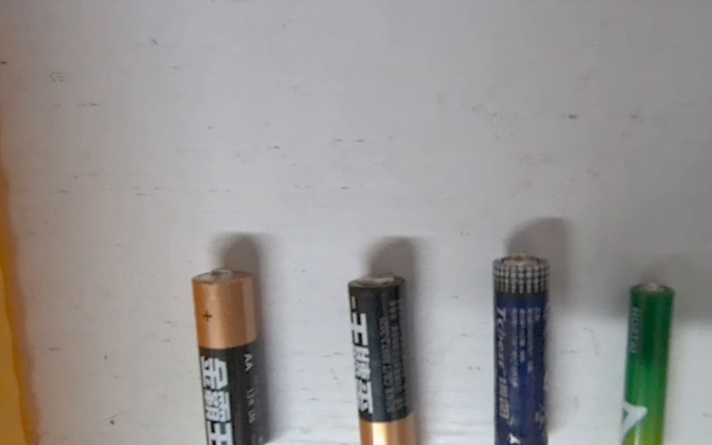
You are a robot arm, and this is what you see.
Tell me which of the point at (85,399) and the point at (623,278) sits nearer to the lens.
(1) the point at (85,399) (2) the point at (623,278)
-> 2
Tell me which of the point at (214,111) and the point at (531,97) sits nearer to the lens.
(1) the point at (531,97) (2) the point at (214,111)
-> 1
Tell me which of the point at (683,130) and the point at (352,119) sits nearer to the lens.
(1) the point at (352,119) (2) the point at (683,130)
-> 2
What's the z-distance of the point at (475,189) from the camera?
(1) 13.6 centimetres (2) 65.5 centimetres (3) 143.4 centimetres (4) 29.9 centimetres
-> 1
